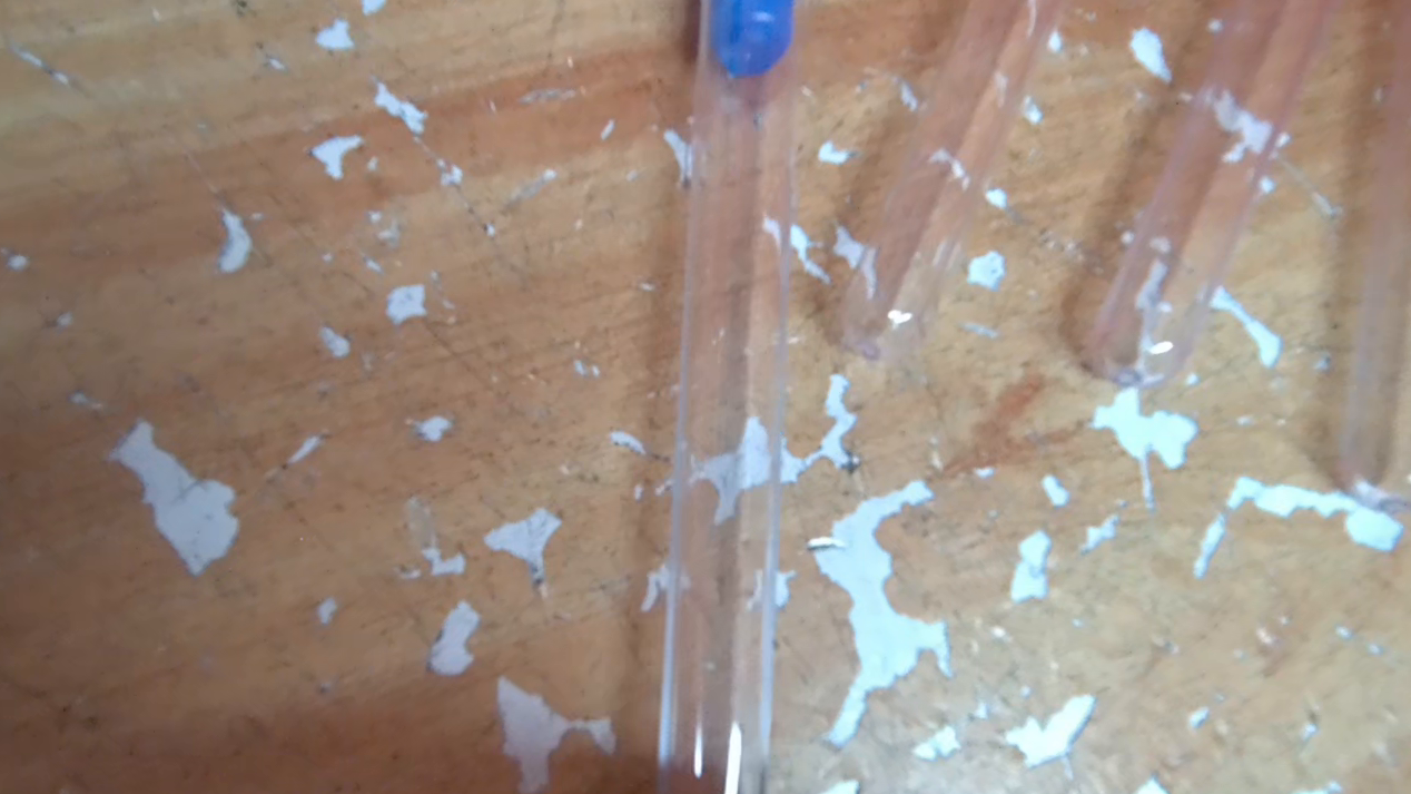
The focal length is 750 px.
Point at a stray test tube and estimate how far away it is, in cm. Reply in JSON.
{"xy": [1185, 231], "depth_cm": 12.0}
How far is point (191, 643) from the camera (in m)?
0.092
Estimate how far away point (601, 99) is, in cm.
10.9
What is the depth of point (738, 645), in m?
0.100
